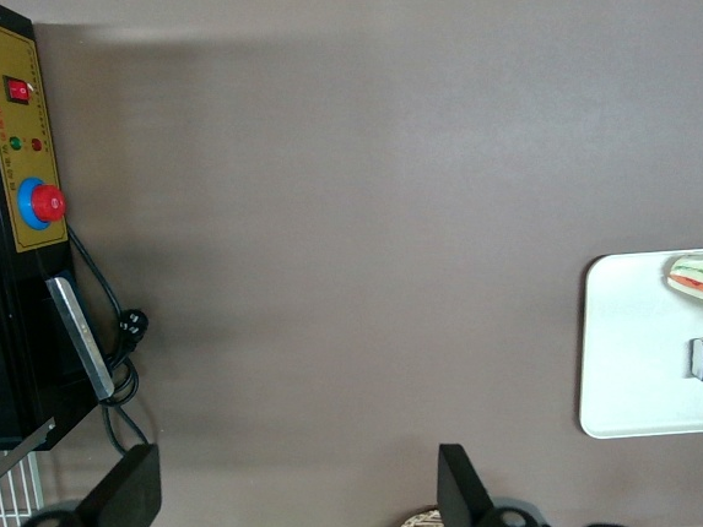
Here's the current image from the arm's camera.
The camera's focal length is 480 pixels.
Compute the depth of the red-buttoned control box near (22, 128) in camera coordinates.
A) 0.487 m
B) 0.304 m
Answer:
A
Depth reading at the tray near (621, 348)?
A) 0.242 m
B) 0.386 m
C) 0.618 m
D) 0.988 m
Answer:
C
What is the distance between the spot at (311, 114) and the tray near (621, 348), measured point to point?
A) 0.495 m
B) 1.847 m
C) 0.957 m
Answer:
A
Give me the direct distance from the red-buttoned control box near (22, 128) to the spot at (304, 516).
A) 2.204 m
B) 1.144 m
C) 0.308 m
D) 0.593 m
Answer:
D
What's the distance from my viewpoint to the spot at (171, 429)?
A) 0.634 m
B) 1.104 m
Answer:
A
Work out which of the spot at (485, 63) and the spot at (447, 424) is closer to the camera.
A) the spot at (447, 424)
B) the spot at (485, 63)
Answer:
B
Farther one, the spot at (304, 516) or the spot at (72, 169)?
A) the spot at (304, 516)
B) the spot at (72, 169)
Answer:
A
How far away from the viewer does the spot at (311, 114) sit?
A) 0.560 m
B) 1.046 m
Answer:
A
